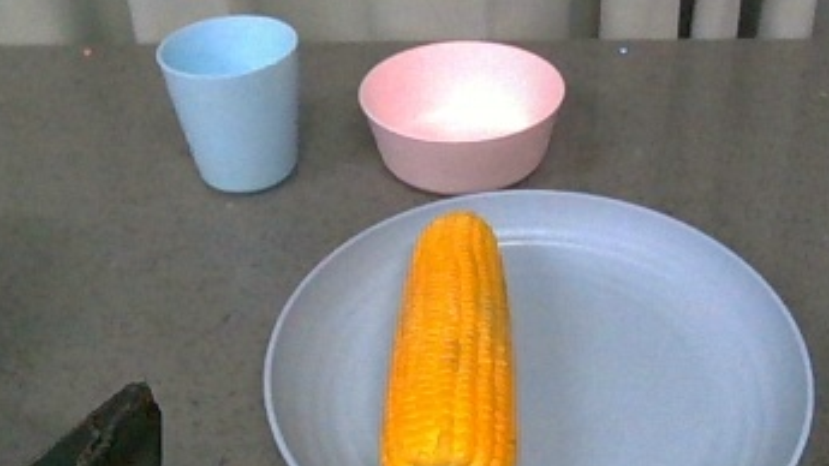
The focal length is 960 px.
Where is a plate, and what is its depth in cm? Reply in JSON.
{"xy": [661, 361], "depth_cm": 42.1}
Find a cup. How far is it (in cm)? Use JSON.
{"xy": [210, 54], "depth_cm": 54.5}
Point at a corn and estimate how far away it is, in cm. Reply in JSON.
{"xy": [450, 409], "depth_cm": 34.6}
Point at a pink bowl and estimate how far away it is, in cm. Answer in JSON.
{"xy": [460, 109], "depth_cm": 59.9}
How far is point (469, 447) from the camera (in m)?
0.336
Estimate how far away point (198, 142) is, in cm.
52.7
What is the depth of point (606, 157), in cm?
57.2
